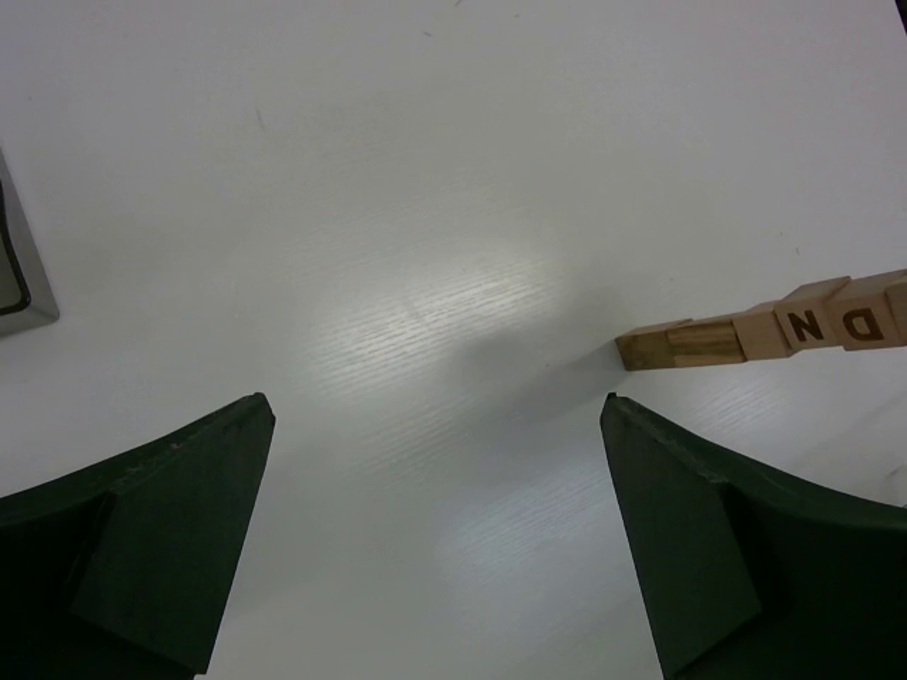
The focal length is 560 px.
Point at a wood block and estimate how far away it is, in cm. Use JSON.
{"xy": [808, 329], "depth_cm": 30.6}
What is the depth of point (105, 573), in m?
0.081
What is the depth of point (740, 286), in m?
0.516
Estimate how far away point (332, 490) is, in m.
0.362
